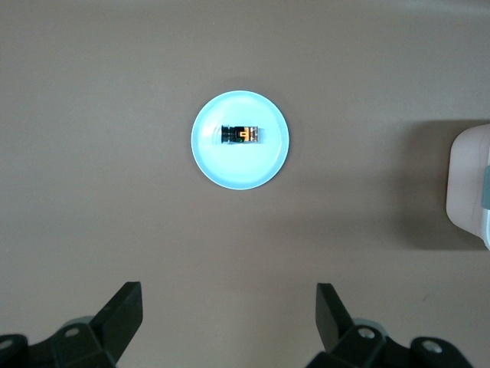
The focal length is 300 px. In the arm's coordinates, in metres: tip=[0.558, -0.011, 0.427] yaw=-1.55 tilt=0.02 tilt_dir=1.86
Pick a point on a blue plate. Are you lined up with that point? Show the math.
Blue plate: at (210, 161)
Going straight down, the gripper lands at: (247, 198)
Offset right in the image: about -0.068 m
Offset up in the image: about 0.075 m
Image right, in the arm's axes = (cos(yaw), sin(yaw)) = (cos(-1.55), sin(-1.55)) = (0.021, -1.000)
Image up, in the arm's axes = (-sin(yaw), cos(yaw)) = (1.000, 0.021)
Move = offset right * image right + offset up * image up = -0.068 * (0.021, -1.000) + 0.075 * (1.000, 0.021) = (0.074, 0.070) m
New position = tip + move = (0.558, -0.011) + (0.074, 0.070) = (0.632, 0.059) m
Distance to move = sqrt(0.074^2 + 0.070^2) = 0.102 m
Lined up (within 0.02 m)? 0.102 >= 0.02, so no
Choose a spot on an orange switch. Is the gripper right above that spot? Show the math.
Orange switch: at (240, 136)
Going straight down, the gripper lands at: (247, 198)
Offset right in the image: about -0.010 m
Offset up in the image: about 0.120 m
Image right, in the arm's axes = (cos(yaw), sin(yaw)) = (cos(-1.55), sin(-1.55)) = (0.021, -1.000)
Image up, in the arm's axes = (-sin(yaw), cos(yaw)) = (1.000, 0.021)
Move = offset right * image right + offset up * image up = -0.010 * (0.021, -1.000) + 0.120 * (1.000, 0.021) = (0.120, 0.013) m
New position = tip + move = (0.558, -0.011) + (0.120, 0.013) = (0.678, 0.002) m
Distance to move = sqrt(0.120^2 + 0.013^2) = 0.121 m
Lined up (within 0.02 m)? 0.121 >= 0.02, so no
